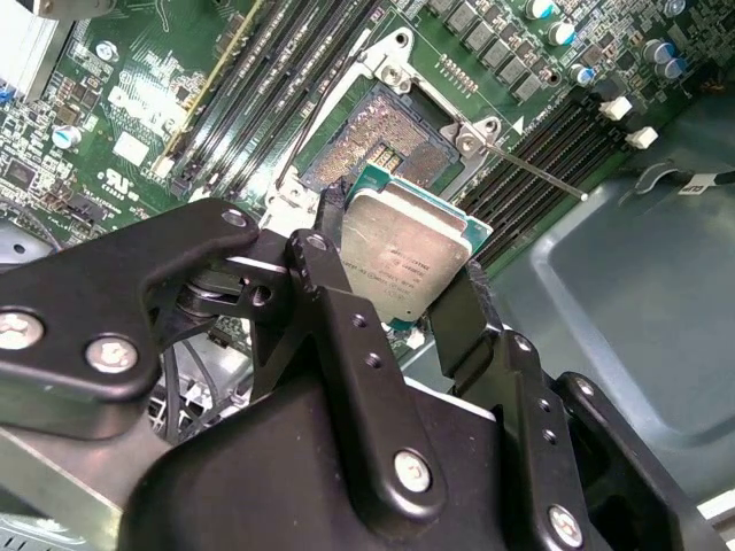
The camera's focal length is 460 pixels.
When point <420, 225> and point <548, 406> are compared by camera distance, the farther is point <420, 225>.
Between point <614, 99> and point <554, 497>, the one that lies farther from the camera is point <614, 99>.
The scene depth at point <254, 425> is 6.8 centimeters.
